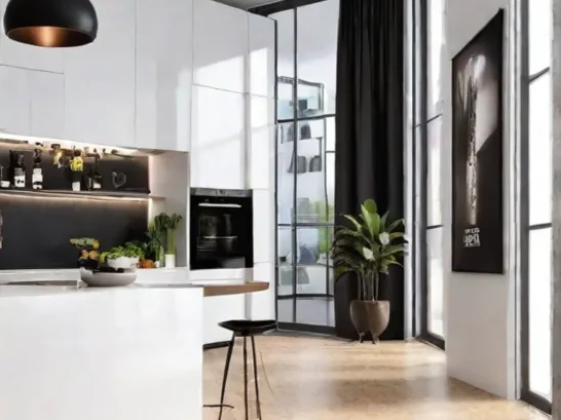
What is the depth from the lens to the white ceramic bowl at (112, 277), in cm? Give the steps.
Opposite edges: (80, 277), (135, 279)
Actual size parallel to the image plane: about 20.6 cm
Size in the image = sqrt((135 - 80)^2 + (279 - 277)^2) = 55 px
Focal length: about 850 px
Distance from the camera = focal length * actual size / size in the image = 850 * 20.6 / 55 = 318.4 cm
